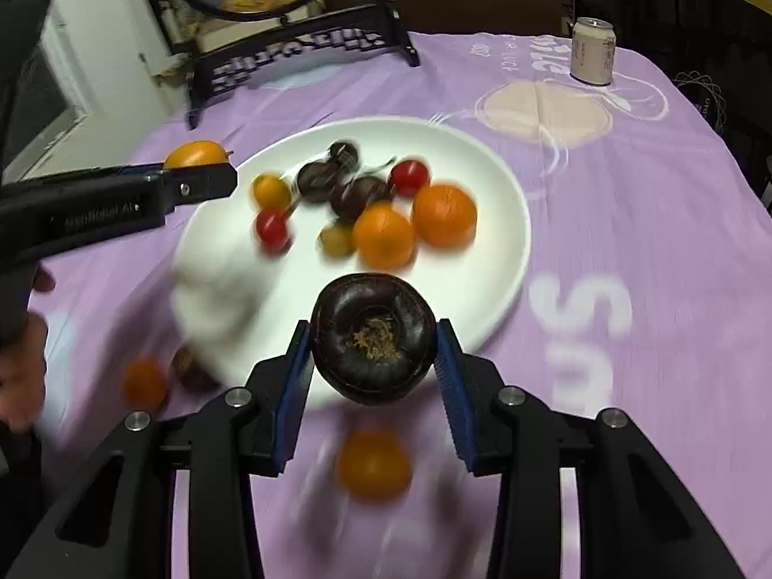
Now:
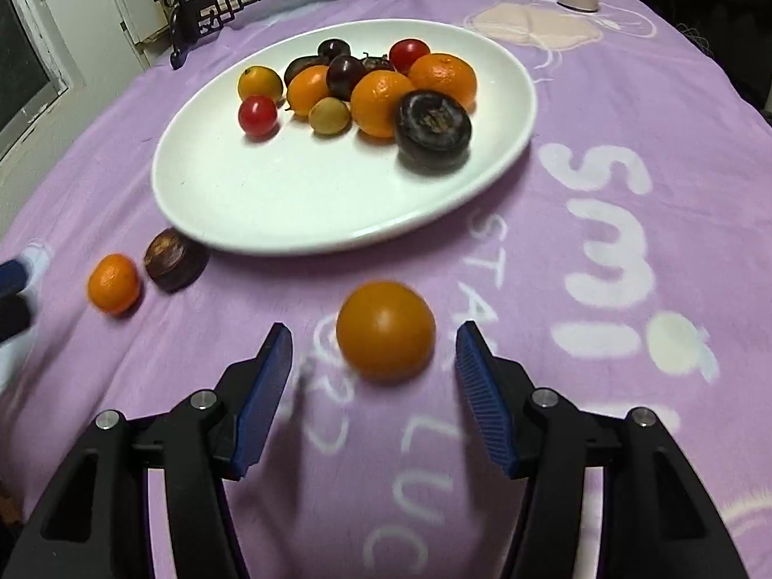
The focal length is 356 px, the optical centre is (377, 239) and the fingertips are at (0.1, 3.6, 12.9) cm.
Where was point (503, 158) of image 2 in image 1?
[493, 313]
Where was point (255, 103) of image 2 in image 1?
[268, 219]
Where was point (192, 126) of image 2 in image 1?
[209, 228]
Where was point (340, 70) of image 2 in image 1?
[343, 201]
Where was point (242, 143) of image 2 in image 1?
[256, 255]
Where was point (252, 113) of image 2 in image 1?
[265, 229]
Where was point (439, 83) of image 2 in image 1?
[439, 224]
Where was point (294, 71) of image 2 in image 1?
[304, 179]
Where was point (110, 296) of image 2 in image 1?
[141, 398]
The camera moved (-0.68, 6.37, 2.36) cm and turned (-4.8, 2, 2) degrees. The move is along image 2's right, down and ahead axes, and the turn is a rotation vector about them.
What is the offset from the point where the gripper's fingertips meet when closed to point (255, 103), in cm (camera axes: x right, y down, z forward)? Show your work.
In image 1: (268, 219)
Lens distortion: too large to triangulate
Depth by eye ≈ 22.4 cm
Right of the camera ≈ -8.5 cm
Down from the camera ≈ -9.5 cm
From the fingertips = (right, down, depth) - fingertips = (-8.5, -9.5, 22.4) - (0.1, 3.6, 12.9) = (-8.6, -13.1, 9.5) cm
If I closed now, would that point be between the fingertips? no
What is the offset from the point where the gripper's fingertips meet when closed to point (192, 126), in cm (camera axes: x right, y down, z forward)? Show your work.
In image 1: (209, 228)
Lens distortion: too large to triangulate
Depth by eye ≈ 24.0 cm
Right of the camera ≈ -14.4 cm
Down from the camera ≈ -8.8 cm
From the fingertips = (right, down, depth) - fingertips = (-14.4, -8.8, 24.0) - (0.1, 3.6, 12.9) = (-14.5, -12.4, 11.1) cm
If I closed now, would that point be between the fingertips? no
